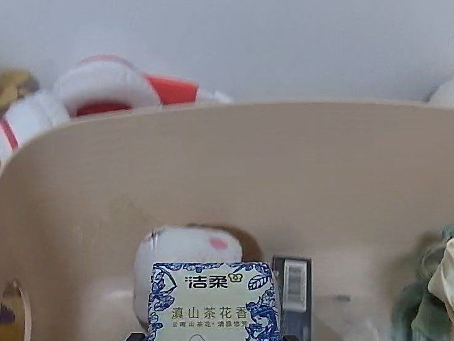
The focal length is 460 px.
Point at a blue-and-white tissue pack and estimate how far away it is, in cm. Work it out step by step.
Position in the image: (214, 340)
Edge pixels: (148, 333), (279, 332)
Size in pixels = √((279 − 148)² + (333 − 332)²) = 131 px
Physical size ≈ 4.1 cm
Depth = focal length × physical size / size in pixels = 460 × 4.1 / 131 = 14.4 cm
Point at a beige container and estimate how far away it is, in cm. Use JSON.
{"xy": [341, 184], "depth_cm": 25.1}
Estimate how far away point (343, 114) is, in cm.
22.3
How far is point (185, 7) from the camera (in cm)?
33.1
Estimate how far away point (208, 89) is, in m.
0.386
